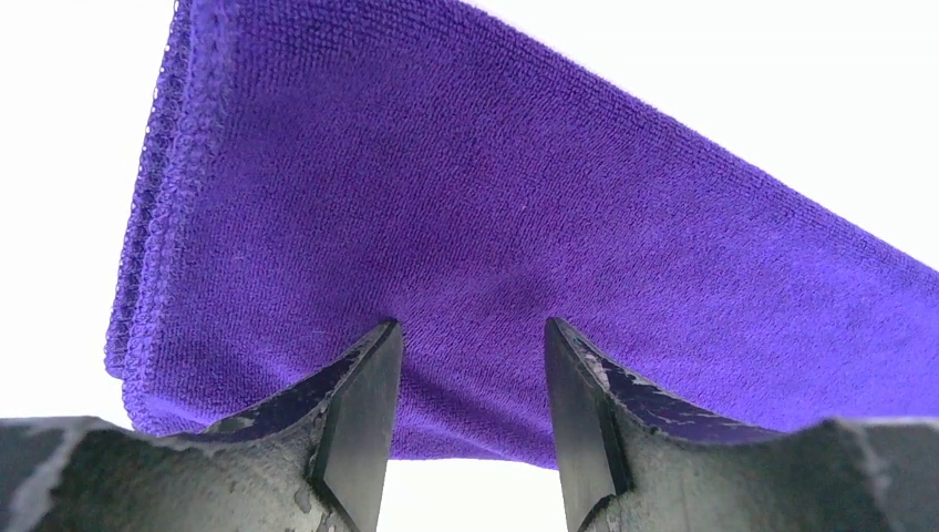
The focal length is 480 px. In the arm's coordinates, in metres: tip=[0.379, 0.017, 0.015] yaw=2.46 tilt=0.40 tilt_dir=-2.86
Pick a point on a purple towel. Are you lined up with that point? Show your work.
Purple towel: pixel (498, 166)
Going straight down, the gripper lands at: (468, 321)
Offset right in the picture ~ 0.009 m
Offset up in the picture ~ 0.051 m
Picture right, in the arm's axes = (cos(yaw), sin(yaw)) = (cos(2.46), sin(2.46)) = (-0.777, 0.630)
Picture up, in the arm's axes = (-sin(yaw), cos(yaw)) = (-0.630, -0.777)
Move = offset right * picture right + offset up * picture up = 0.009 * (-0.777, 0.630) + 0.051 * (-0.630, -0.777) = (-0.039, -0.034) m
Target = tip + move = (0.379, 0.017) + (-0.039, -0.034) = (0.340, -0.017) m
Length of the move = sqrt((-0.039)**2 + (-0.034)**2) = 0.052 m
Lined up (within 0.02 m)? 0.052 >= 0.02, so no
